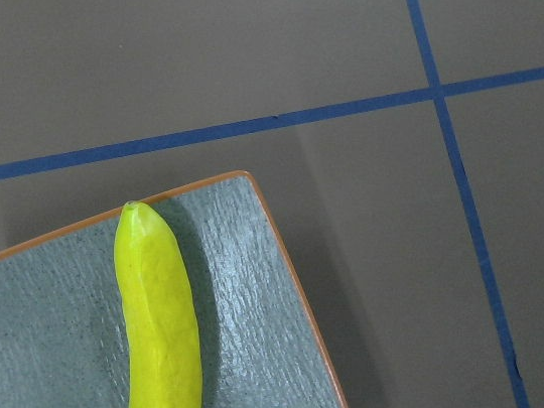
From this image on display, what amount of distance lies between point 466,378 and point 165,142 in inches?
11.17

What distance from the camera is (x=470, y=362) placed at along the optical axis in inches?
14.14

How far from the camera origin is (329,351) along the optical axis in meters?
0.340

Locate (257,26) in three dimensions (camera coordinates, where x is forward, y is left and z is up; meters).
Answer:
(0.359, 0.011, 0.137)

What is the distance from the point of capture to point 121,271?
9.95 inches

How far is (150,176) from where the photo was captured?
0.332 metres

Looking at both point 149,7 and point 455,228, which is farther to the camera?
point 455,228

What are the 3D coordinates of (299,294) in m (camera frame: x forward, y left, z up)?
(0.279, -0.016, -0.054)

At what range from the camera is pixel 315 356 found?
279mm

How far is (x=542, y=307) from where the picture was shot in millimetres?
375

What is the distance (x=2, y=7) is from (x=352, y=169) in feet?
0.925

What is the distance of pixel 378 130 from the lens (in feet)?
1.204

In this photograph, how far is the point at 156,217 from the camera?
256 millimetres

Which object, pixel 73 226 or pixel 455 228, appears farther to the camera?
pixel 455 228

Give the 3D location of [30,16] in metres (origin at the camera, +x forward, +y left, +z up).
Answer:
(0.328, 0.174, 0.136)

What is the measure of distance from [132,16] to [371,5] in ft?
0.620

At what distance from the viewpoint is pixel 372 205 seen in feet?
1.179

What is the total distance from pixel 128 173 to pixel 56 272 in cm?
9.2

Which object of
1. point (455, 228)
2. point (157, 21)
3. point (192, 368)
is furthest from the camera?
point (455, 228)

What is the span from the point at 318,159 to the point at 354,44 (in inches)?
3.89

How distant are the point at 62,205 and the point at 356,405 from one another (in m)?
0.251

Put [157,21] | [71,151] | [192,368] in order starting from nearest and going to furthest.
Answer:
[192,368]
[71,151]
[157,21]

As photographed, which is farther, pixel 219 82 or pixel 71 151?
pixel 219 82
